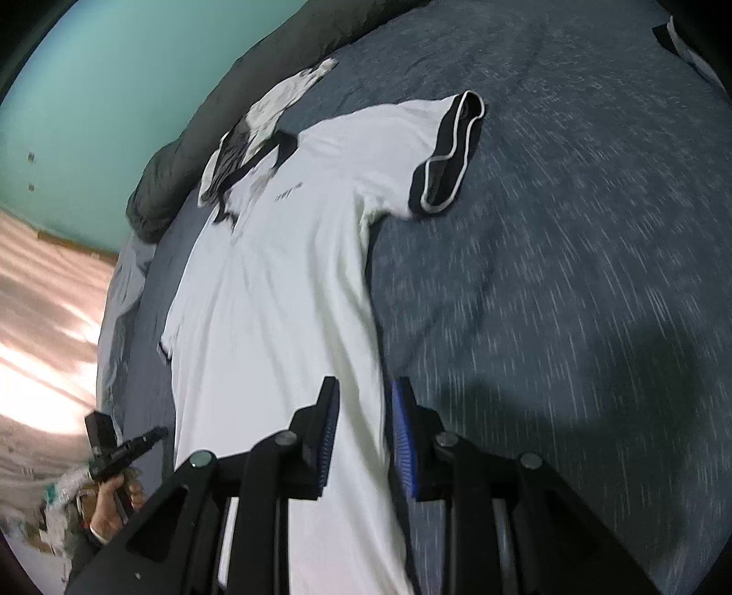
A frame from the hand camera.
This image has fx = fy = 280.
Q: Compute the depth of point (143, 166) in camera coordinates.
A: 96.6 centimeters.
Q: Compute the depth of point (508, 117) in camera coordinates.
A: 18.4 centimeters.
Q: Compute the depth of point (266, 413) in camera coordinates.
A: 23.2 centimeters.
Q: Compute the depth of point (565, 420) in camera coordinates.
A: 10.9 centimeters.
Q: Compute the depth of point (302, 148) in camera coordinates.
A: 36.4 centimeters.
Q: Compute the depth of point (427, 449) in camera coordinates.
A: 7.4 centimeters.
